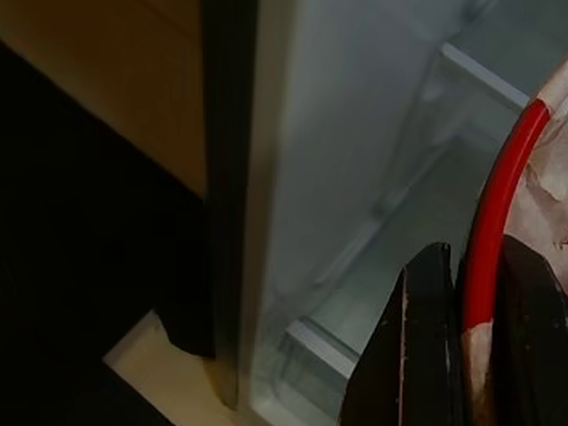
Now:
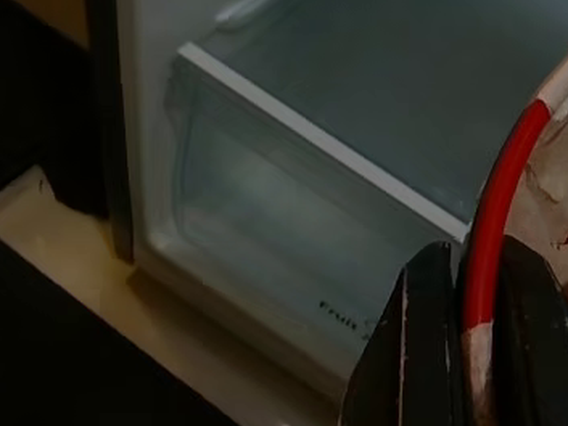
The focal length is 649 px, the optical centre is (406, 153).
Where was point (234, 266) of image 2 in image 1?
out of view
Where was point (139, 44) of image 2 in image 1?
[256, 335]
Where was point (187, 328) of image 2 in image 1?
out of view
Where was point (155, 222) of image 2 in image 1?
[258, 398]
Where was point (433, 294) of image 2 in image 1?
on the gripper
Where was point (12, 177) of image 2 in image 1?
[132, 321]
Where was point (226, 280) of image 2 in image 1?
out of view
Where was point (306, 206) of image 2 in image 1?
out of view
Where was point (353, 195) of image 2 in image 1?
out of view
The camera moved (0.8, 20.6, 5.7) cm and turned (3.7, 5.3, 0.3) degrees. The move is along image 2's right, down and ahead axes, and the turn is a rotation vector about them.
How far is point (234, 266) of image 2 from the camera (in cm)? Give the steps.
Match in image 1: out of view, so can't triangulate
Depth ≈ 49.7 cm
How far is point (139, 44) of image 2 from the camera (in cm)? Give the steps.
Match in image 1: (256, 335)
Lens distortion: small
Corrected for the turn = (256, 335) rotated by (-3.7, -5.3, -0.3) degrees = (188, 388)
Shift in y = 388 - 44 = 344 px
Pixels from centre = 388 - 153 = 235 px
Depth = (focal length × move down - pixels from centre × move ahead) / shift = (649 × 20.6 - 235 × 5.7) / 344 = (13369.4 - 1339.5) / 344 = 12029.9 / 344 = 35.0 cm
